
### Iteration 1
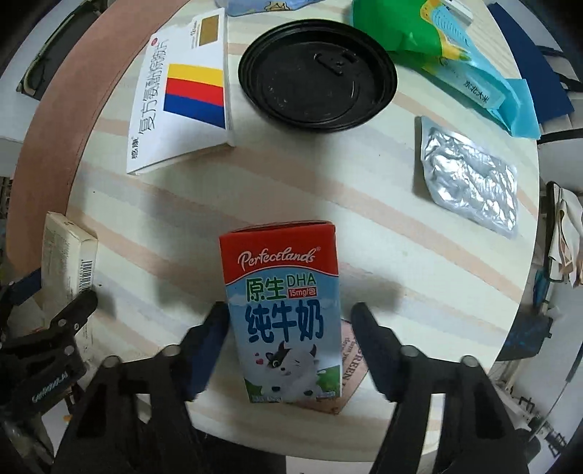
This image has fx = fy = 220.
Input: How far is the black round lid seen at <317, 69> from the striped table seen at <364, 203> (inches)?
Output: 3.5 inches

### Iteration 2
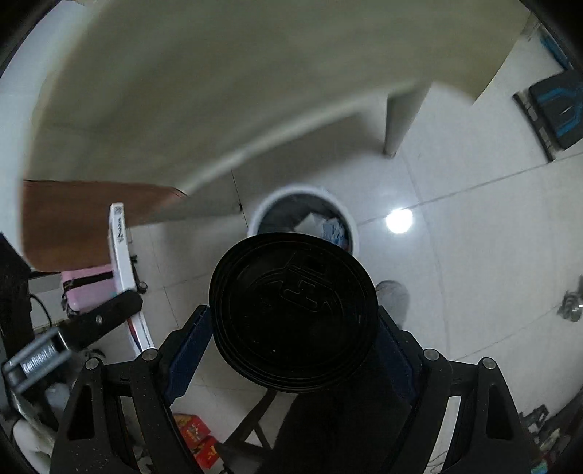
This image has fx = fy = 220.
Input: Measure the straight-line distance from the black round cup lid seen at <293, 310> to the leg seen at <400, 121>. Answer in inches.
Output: 17.0 inches
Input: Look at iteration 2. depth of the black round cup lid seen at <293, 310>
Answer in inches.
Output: 4.2 inches

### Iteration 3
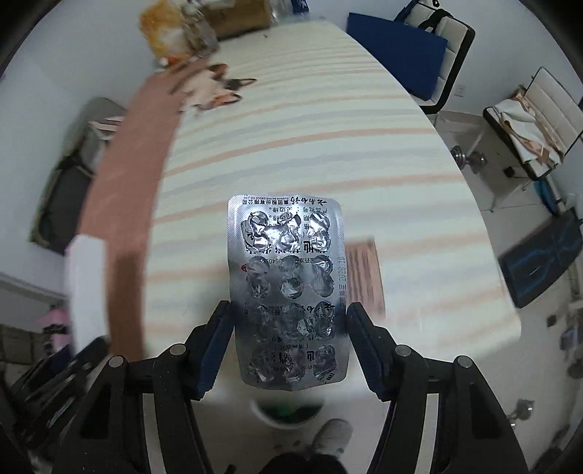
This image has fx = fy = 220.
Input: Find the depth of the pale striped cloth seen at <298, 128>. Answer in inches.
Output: 11.0 inches
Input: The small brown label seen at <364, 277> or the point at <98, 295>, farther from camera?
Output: The point at <98, 295>
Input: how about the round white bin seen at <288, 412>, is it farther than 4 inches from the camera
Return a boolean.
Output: True
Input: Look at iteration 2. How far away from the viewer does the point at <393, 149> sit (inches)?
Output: 21.8 inches
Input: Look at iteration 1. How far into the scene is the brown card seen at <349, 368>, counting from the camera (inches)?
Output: 4.8 inches
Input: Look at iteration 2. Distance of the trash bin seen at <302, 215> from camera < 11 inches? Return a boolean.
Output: False
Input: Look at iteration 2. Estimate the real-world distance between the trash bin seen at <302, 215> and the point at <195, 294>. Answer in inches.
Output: 24.4 inches
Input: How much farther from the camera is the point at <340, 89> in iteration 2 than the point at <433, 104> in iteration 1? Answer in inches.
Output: 2.3 inches
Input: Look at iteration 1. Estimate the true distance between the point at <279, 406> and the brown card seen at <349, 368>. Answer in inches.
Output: 2.1 inches
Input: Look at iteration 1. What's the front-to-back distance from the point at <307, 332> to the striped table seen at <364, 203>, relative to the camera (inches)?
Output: 0.8 inches
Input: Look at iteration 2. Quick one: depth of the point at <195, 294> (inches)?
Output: 36.7 inches
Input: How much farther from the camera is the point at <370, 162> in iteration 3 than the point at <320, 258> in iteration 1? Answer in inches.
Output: 5.8 inches
